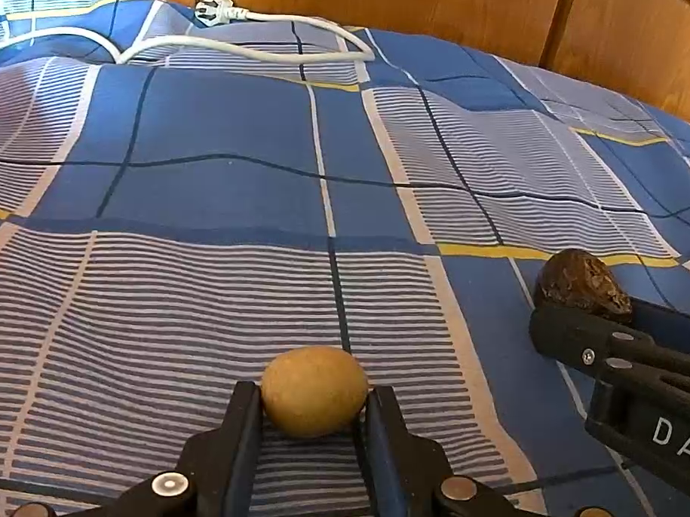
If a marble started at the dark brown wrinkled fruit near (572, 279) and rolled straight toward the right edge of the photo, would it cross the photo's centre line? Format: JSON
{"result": "no"}
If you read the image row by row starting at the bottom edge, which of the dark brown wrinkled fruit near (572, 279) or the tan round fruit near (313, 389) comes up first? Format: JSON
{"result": "the tan round fruit"}
